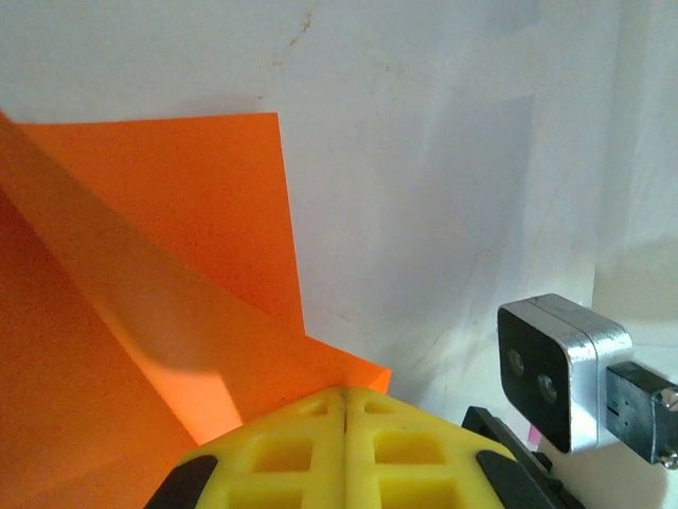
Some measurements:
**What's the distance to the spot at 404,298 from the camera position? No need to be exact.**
18 cm

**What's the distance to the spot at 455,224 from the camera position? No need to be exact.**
22 cm

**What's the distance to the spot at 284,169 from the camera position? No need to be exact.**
12 cm

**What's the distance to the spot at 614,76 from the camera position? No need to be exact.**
54 cm

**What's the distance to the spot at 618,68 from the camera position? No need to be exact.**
55 cm

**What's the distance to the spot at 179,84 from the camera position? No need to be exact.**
10 cm

